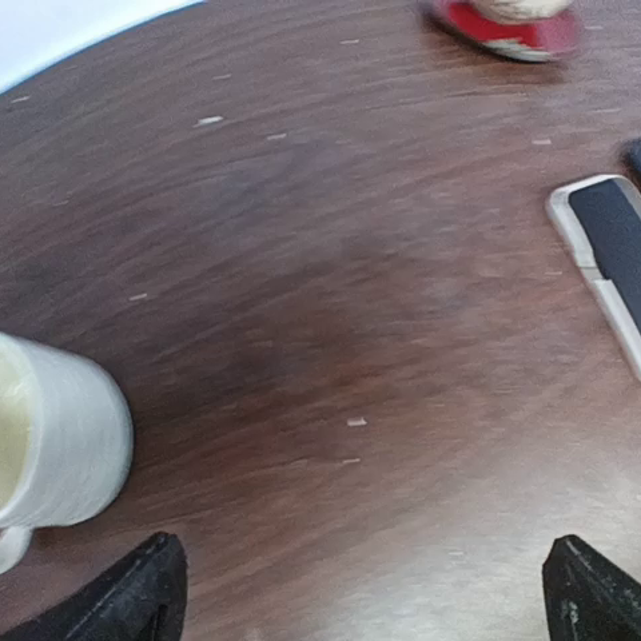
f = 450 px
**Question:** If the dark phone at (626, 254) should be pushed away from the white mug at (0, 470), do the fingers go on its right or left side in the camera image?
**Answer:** Left

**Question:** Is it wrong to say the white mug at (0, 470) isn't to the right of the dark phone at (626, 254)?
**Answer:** No

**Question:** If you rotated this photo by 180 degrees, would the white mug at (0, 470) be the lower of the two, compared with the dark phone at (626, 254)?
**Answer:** No

